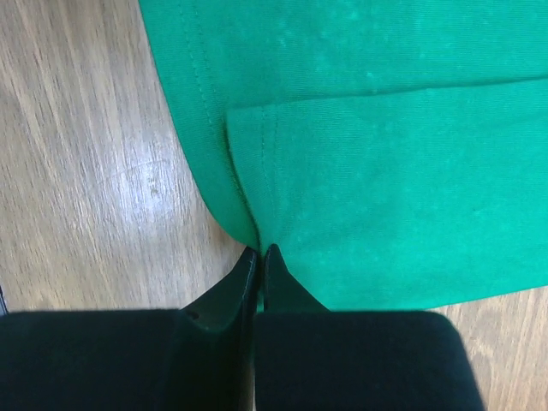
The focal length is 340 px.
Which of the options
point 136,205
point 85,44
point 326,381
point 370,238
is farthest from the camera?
point 370,238

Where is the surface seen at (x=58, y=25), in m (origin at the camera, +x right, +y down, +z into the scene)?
(-0.080, -0.067, 0.123)

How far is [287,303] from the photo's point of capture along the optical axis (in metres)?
0.083

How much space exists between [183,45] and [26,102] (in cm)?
6.5

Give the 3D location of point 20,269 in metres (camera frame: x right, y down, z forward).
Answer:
(-0.116, 0.028, 0.151)

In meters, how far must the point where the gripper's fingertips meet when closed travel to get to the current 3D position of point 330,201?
0.040

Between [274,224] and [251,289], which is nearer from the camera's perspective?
[251,289]

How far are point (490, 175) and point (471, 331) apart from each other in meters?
0.098

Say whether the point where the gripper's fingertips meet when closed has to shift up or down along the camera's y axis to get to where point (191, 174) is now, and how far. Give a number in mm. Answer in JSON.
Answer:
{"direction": "up", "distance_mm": 34}

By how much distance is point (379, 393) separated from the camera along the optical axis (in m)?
0.029

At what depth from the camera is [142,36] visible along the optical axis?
12.7cm

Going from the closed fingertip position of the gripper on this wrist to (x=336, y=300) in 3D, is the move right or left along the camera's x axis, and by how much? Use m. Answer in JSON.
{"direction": "right", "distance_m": 0.038}

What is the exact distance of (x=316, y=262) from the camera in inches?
6.67

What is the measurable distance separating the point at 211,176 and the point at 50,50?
7.6 cm

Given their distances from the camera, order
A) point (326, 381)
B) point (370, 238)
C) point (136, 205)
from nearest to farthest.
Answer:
point (326, 381) < point (136, 205) < point (370, 238)

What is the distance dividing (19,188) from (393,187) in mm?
166

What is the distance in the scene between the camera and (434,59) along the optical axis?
0.468 feet

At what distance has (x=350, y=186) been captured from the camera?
15.8cm

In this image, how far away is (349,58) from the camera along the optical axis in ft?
0.455

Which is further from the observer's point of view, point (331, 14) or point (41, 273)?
point (41, 273)

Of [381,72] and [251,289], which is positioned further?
[381,72]

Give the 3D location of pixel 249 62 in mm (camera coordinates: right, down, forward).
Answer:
(-11, -58, 135)

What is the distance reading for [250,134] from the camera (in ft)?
0.477

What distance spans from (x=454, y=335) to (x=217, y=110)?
127mm

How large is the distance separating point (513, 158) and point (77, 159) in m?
0.201

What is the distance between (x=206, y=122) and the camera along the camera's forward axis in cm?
14.1

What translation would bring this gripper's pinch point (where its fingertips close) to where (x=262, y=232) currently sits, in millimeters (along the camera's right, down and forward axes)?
(-1, -8, 11)
